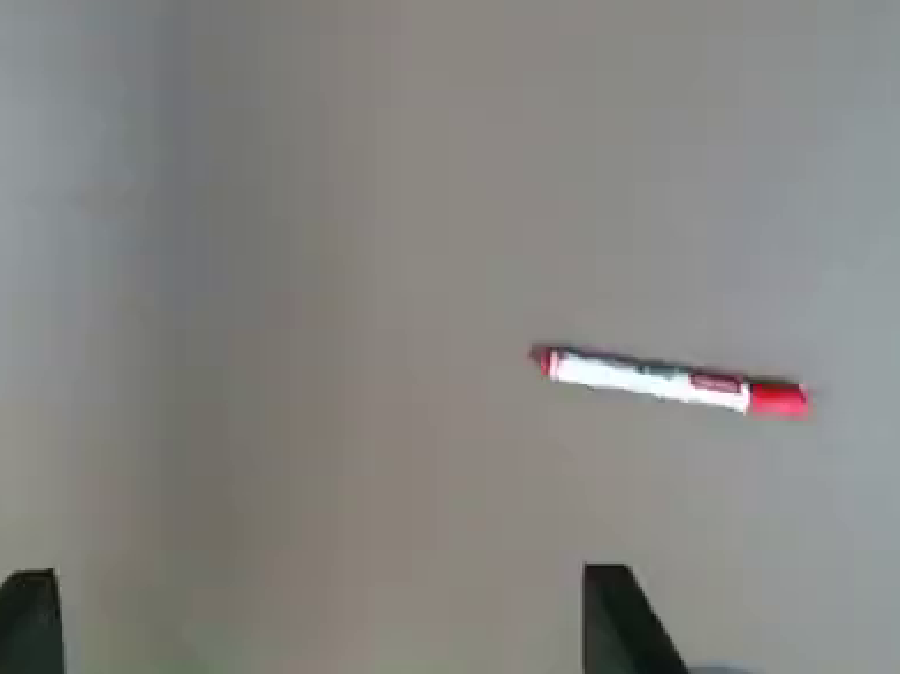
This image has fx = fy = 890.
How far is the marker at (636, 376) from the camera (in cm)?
48.4
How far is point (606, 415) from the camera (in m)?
0.516
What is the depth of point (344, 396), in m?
0.543
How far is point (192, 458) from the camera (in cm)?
57.5
